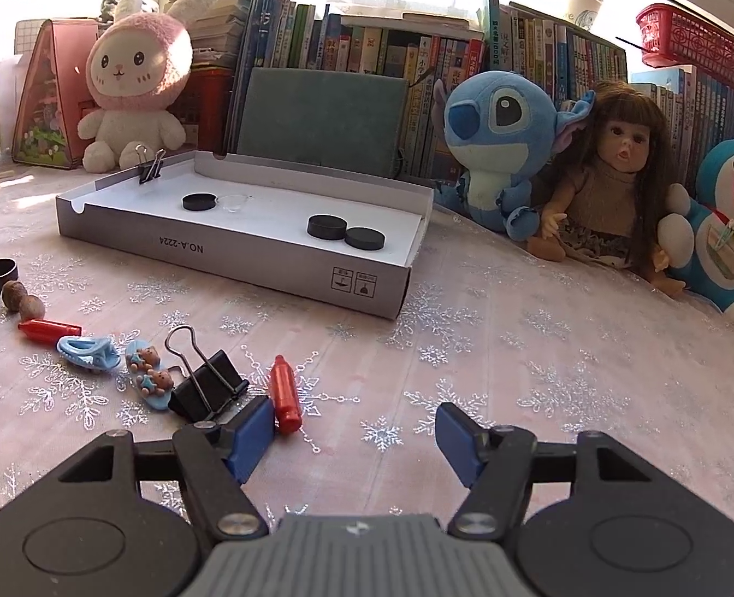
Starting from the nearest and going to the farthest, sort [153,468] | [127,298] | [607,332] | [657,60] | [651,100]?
[153,468] → [127,298] → [607,332] → [651,100] → [657,60]

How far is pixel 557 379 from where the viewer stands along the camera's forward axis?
0.221m

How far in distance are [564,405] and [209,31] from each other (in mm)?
628

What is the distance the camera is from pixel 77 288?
0.221 metres

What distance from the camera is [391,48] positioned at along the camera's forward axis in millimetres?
515

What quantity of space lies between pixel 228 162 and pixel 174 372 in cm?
35.0

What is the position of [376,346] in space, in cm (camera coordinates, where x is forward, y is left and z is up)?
(22.3, -0.5, -2.6)

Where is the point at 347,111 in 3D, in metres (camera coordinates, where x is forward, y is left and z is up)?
(0.474, 0.024, 0.235)

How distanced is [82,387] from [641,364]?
0.349 m

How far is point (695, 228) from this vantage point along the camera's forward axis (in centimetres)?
37.4

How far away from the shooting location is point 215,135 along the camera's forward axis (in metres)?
0.566

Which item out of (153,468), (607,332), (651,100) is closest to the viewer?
(153,468)

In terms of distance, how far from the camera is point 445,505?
141 millimetres

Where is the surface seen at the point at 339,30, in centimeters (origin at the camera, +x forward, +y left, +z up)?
(50.0, 3.8, 38.9)

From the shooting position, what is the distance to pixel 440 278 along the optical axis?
0.312m

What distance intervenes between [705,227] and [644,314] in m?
0.189

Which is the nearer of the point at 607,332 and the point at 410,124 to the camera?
the point at 607,332

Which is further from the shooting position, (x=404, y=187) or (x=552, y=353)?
(x=404, y=187)

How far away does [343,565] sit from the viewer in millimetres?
47

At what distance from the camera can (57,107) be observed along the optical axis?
43.7 centimetres

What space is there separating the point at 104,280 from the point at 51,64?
484mm

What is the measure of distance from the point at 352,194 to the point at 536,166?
8.07 inches

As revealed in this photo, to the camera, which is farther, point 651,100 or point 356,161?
point 356,161
